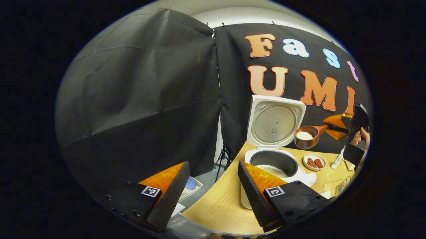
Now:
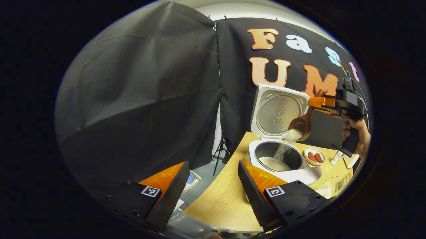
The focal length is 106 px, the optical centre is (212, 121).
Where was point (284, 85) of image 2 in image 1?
[282, 93]
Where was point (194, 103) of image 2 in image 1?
[194, 114]
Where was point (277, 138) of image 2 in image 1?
[274, 146]
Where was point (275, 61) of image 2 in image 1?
[272, 68]
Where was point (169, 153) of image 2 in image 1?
[171, 161]
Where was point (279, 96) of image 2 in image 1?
[274, 106]
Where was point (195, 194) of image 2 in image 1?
[196, 199]
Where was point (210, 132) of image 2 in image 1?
[211, 142]
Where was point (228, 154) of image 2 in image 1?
[229, 162]
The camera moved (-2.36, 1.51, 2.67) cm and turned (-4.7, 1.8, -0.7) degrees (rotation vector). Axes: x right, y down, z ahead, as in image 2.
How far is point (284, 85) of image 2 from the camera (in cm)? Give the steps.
In image 1: (282, 93)
Lens distortion: too large to triangulate
Depth ≈ 63.0 cm
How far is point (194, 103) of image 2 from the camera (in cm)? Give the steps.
In image 1: (194, 114)
Lens distortion: small
Corrected for the turn = (194, 114) rotated by (4.7, -1.8, 0.7) degrees = (191, 105)
Disparity in x = 191 - 194 = -3 px, too small to triangulate
Depth ≈ 69.5 cm
